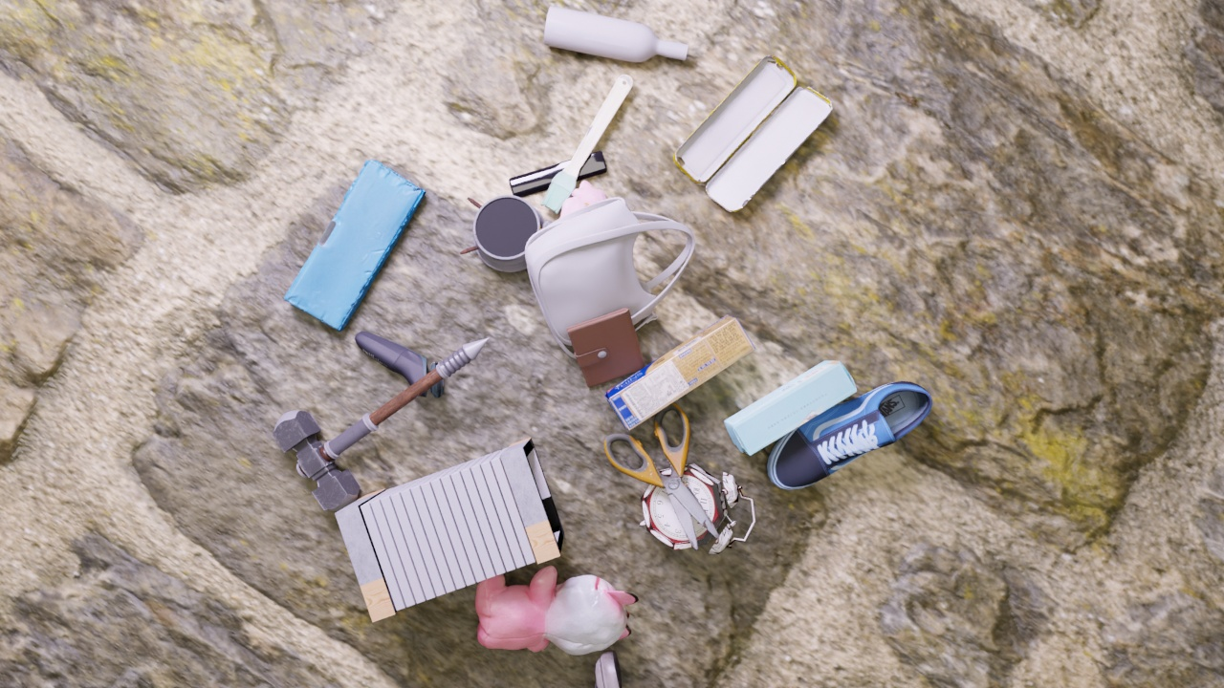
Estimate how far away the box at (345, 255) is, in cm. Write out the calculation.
Opposite edges: (397, 174), (312, 316)
True size ≈ 22.7 cm
Apparent size = √((397 − 312)² + (316 − 174)²) = 165 px
Focal length ≈ 880 px
Depth = focal length × true size / apparent size = 880 × 22.7 / 165 = 121.1 cm
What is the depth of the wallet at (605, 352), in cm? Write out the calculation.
Opposite edges: (575, 359), (638, 337)
True size ≈ 8.9 cm
Apparent size = √((638 − 575)² + (359 − 337)²) = 67 px
Depth = focal length × true size / apparent size = 880 × 8.9 / 67 = 116.9 cm
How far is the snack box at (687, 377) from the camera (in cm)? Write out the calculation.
Opposite edges: (616, 412), (743, 329)
True size ≈ 20.8 cm
Apparent size = √((743 − 616)² + (412 − 329)²) = 152 px
Depth = focal length × true size / apparent size = 880 × 20.8 / 152 = 120.4 cm
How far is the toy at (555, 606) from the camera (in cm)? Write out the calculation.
Opposite edges: (477, 588), (637, 600)
True size ≈ 21.5 cm
Apparent size = √((637 − 477)² + (600 − 588)²) = 160 px
Depth = focal length × true size / apparent size = 880 × 21.5 / 160 = 118.2 cm
